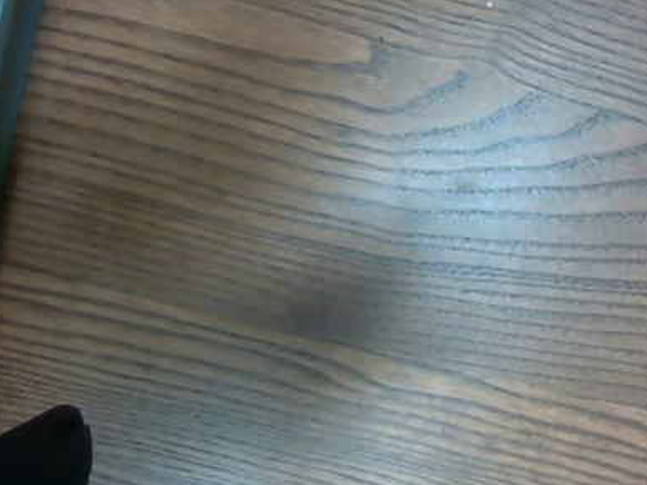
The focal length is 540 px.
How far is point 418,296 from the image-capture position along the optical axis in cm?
22.4

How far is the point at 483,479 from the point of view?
0.233 metres

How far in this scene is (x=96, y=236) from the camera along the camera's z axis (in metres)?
0.223

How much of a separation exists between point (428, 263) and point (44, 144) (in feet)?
0.522

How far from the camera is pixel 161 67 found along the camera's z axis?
21.6cm

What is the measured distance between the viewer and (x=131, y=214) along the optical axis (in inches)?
8.75

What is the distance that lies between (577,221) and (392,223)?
0.257 feet

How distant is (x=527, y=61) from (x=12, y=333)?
235mm

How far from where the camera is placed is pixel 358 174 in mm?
219

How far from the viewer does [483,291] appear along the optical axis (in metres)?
0.224

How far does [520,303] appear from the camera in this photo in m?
0.224

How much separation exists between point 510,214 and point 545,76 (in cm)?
5.8

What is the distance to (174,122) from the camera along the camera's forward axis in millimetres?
218

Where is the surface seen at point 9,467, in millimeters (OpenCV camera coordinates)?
(-44, 32, 79)

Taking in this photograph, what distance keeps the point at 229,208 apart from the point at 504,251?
0.374ft

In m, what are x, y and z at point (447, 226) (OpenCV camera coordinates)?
(0.051, -0.007, 0.221)

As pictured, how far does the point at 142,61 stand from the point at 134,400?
0.137 m

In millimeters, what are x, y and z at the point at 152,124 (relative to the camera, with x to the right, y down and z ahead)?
(-66, -46, 218)
